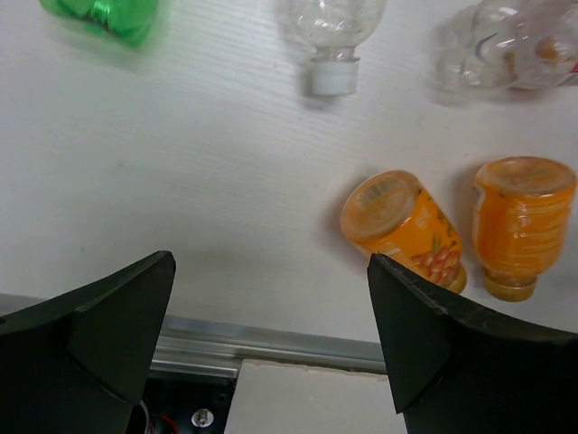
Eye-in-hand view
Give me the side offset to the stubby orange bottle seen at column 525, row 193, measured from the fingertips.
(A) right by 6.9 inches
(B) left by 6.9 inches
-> A
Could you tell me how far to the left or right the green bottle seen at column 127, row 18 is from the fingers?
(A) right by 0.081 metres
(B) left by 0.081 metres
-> B
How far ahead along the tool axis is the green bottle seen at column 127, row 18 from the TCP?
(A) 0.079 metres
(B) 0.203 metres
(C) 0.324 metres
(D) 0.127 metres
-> D
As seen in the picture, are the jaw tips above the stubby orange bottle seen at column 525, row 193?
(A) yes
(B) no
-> B
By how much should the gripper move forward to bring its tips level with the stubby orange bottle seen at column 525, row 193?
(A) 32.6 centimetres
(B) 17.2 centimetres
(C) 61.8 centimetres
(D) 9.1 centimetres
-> D
